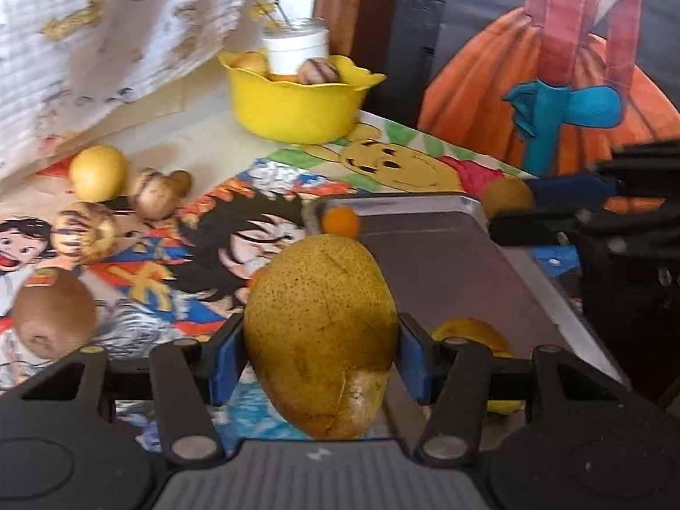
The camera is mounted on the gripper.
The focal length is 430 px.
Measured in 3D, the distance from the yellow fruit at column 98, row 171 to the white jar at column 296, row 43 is 11.0 inches.
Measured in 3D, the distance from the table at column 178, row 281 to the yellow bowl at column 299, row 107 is 10.9 inches.
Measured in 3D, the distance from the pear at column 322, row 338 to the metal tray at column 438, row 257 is 11.4 inches.
